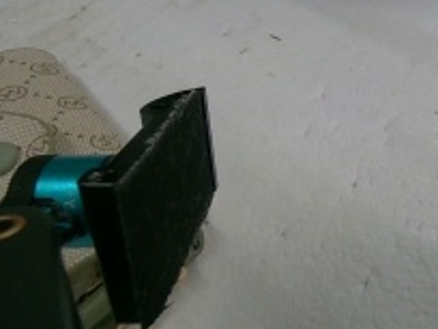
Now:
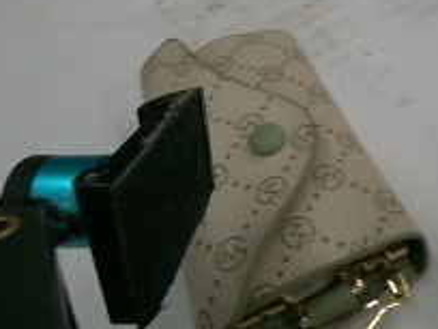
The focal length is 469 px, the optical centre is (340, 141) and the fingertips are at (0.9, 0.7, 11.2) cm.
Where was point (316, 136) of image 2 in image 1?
[56, 144]
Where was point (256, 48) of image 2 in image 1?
out of view
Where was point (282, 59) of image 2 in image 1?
[27, 75]
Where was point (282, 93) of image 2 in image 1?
[22, 110]
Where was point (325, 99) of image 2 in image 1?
[79, 107]
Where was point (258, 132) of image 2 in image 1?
out of view
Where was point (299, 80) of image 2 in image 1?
[46, 93]
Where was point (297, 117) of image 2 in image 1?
[33, 129]
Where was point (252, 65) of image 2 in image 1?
out of view
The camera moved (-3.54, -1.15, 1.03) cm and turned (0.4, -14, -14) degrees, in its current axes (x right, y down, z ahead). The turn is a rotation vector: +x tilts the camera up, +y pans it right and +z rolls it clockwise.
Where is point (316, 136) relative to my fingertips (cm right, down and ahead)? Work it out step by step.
Same point in image 1: (56, 144)
Lens distortion: small
With the camera's turn undone = (56, 144) rotated by (-0.4, 14, 14) degrees = (200, 98)
Disparity in x = 200 - 316 = -116 px
Pixels from centre = 200 - 340 = -140 px
Depth = (focal length * move right - pixels from centre * move ahead) / disparity = (469 * (-3.54) - (-140) * 1.03) / (-116) = (-1660.26 - (-144.2)) / (-116) = -1516.06 / (-116) = 13.1 cm
Right of the camera = (x - centre x) * depth / focal length = (316 - 340) * 13.1 / 469 = -0.7 cm
Down from the camera = (y - centre y) * depth / focal length = (136 - 141) * 13.1 / 469 = -0.1 cm
From the fingertips = (right, down, depth) - fingertips = (-0.7, -0.1, 13.1) - (0.9, 0.7, 11.2) = (-1.6, -0.8, 1.9) cm
Would closing now pinch that exact spot? no
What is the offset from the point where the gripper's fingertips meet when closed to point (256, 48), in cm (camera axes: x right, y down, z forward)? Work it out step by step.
Same point in image 1: out of view, so can't triangulate
Depth by eye ~ 16.4 cm
Right of the camera = (x - centre x) * depth / focal length = (256 - 340) * 16.4 / 469 = -2.9 cm
Down from the camera = (y - centre y) * depth / focal length = (48 - 141) * 16.4 / 469 = -3.3 cm
From the fingertips = (right, down, depth) - fingertips = (-2.9, -3.3, 16.4) - (0.9, 0.7, 11.2) = (-3.8, -4.0, 5.2) cm
Would closing now pinch that exact spot? no
